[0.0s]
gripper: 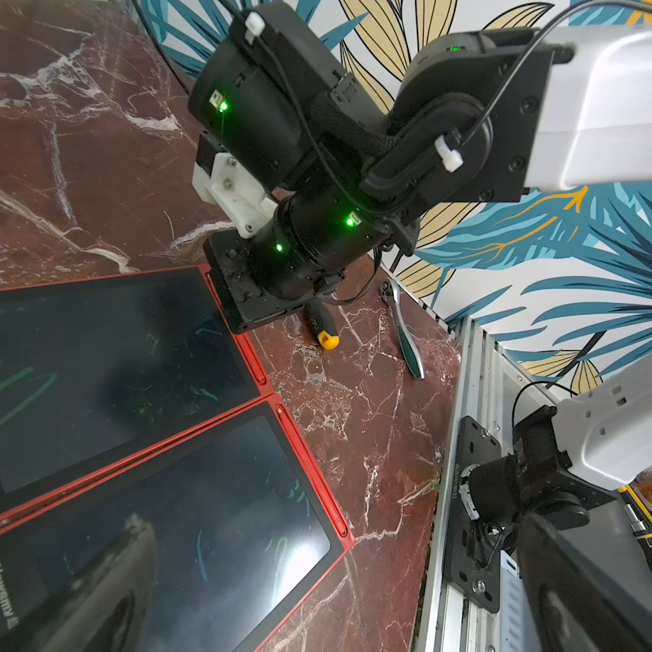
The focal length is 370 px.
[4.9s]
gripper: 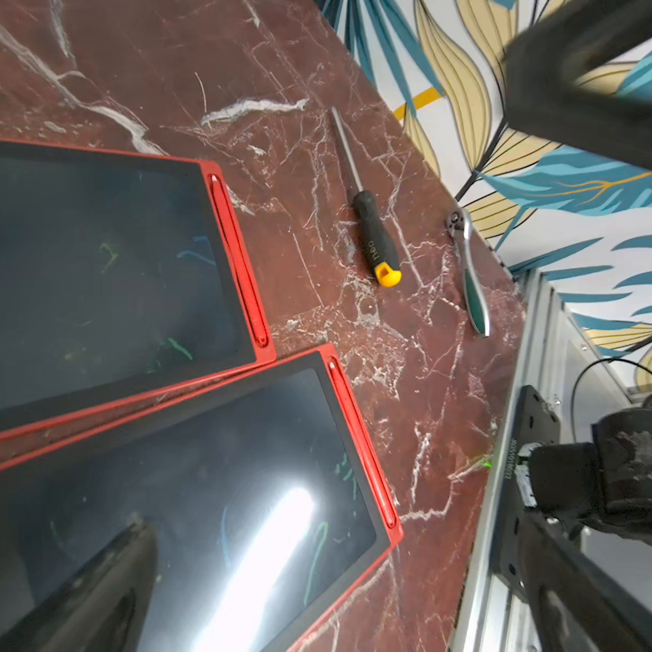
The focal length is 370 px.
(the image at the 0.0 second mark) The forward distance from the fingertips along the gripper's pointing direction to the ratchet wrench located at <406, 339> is 373 mm.
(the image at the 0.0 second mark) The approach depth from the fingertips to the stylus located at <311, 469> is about 180 mm.
